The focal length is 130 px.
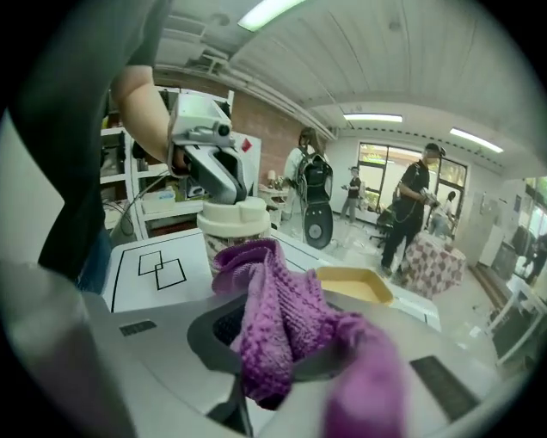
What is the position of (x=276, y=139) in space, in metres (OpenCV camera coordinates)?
(0.071, -1.937, 2.922)

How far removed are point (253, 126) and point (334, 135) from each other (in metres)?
3.19

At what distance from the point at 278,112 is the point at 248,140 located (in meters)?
1.78

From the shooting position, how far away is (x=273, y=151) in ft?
9.77

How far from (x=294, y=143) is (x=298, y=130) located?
0.43 m

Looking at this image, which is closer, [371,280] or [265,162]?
[371,280]

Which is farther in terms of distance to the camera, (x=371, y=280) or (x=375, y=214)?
(x=375, y=214)

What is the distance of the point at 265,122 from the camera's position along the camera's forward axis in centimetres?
255.4

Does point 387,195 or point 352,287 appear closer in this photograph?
point 352,287

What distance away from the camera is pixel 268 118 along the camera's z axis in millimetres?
2573

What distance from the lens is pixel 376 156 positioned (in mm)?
3585

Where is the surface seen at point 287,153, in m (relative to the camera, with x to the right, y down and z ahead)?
(0.381, -1.768, 3.313)

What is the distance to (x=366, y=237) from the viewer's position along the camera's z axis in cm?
292.8

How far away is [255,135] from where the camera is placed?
2504 millimetres

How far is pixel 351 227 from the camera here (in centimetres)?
345.7

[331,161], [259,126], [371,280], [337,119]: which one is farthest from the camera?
[331,161]

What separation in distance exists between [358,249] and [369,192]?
291.3 centimetres

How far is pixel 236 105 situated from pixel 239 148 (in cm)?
121.2

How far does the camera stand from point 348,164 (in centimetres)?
417.4

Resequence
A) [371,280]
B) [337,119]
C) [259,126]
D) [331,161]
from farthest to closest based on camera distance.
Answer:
[331,161] → [337,119] → [259,126] → [371,280]

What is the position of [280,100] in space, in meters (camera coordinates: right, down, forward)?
(0.151, -2.527, 2.225)

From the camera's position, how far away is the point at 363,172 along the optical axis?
403.5 cm

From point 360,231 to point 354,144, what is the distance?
3.11 meters
